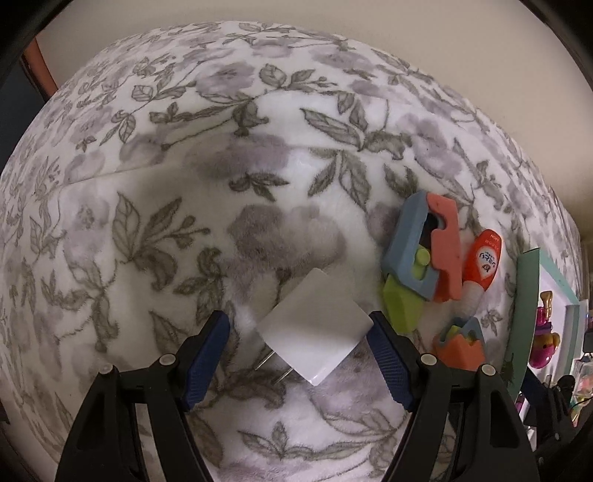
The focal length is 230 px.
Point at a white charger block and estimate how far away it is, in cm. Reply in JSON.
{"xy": [314, 328], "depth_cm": 9.8}
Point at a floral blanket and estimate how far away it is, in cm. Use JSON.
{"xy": [204, 164], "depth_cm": 13.9}
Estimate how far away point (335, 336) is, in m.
0.098
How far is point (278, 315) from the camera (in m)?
0.099
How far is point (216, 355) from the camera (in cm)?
9.4
